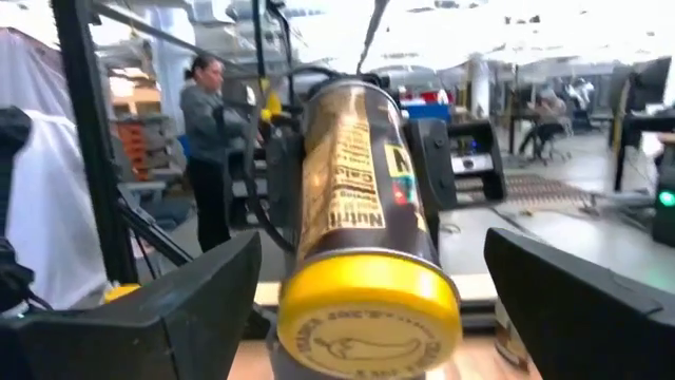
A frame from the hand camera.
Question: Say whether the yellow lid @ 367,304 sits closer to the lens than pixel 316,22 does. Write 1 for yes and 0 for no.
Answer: 1

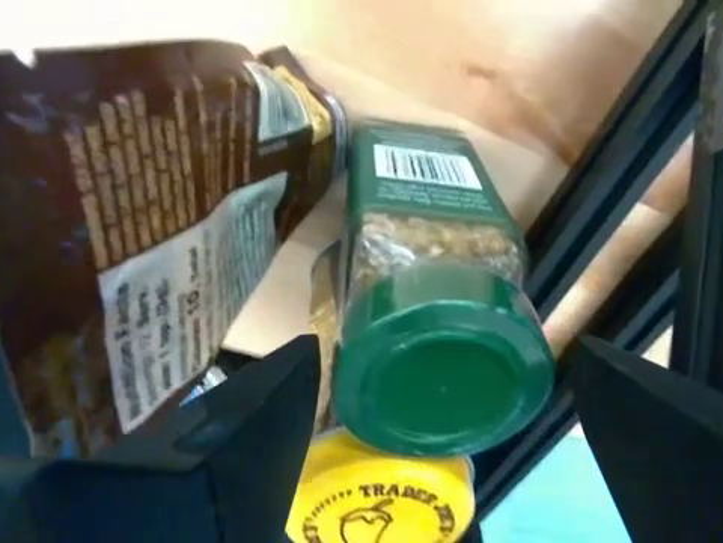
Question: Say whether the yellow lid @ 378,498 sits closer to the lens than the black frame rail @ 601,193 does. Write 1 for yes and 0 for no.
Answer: 1

